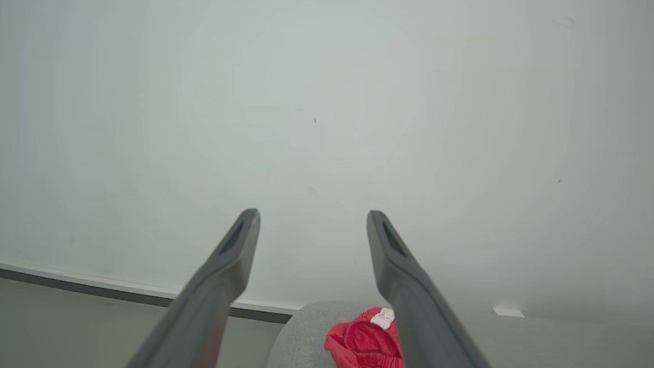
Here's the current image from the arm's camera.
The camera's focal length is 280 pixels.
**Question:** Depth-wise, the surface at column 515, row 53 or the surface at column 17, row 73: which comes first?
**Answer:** The surface at column 515, row 53.

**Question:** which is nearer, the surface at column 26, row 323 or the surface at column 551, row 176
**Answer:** The surface at column 551, row 176.

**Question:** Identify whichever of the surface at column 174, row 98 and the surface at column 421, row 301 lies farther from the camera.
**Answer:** The surface at column 174, row 98.

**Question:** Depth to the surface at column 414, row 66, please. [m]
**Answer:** ~0.511 m.

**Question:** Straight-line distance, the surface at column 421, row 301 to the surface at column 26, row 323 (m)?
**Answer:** ~1.118 m.

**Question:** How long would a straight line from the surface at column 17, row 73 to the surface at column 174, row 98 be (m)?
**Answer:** ~0.397 m.

